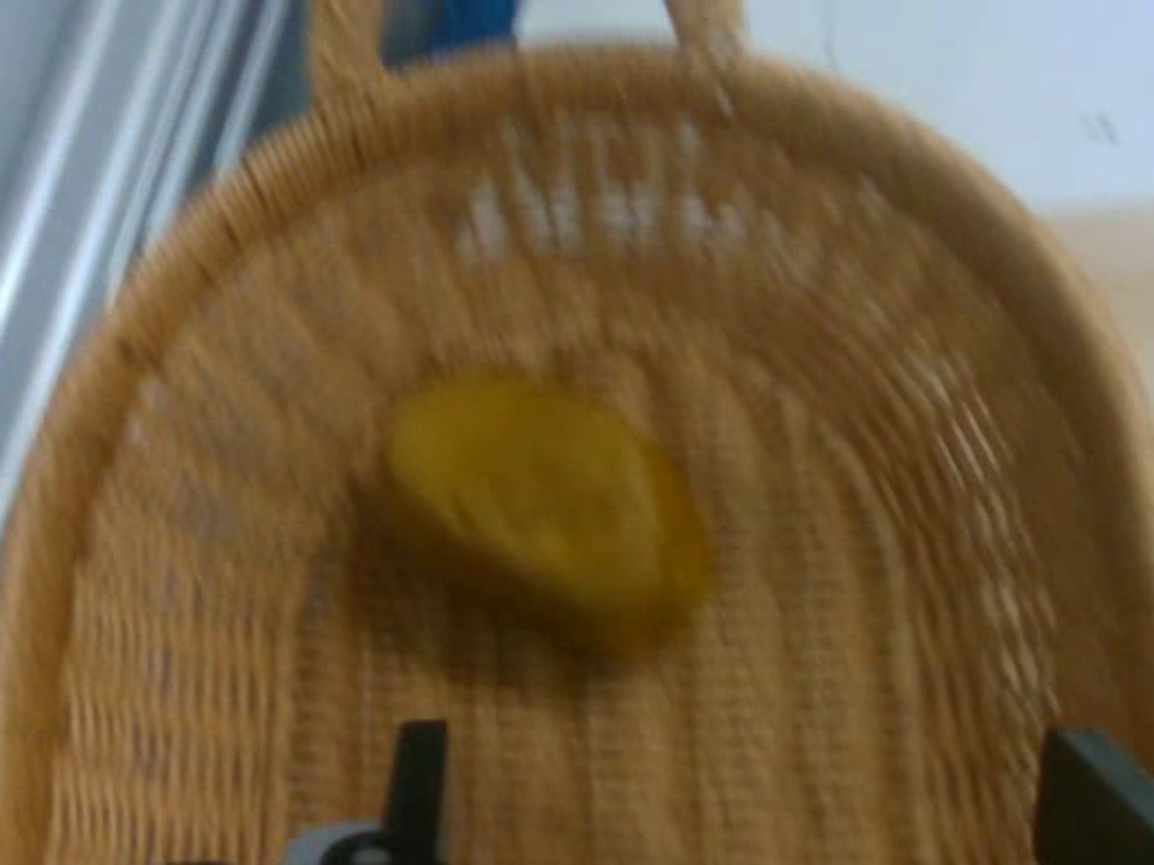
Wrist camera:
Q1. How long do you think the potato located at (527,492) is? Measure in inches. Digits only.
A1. 3.4

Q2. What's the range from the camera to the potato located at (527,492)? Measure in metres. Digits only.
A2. 0.311

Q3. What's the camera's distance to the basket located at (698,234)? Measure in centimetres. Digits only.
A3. 35.8

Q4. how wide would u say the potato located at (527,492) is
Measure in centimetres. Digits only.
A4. 5.8

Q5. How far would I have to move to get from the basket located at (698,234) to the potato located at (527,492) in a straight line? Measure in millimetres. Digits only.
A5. 97

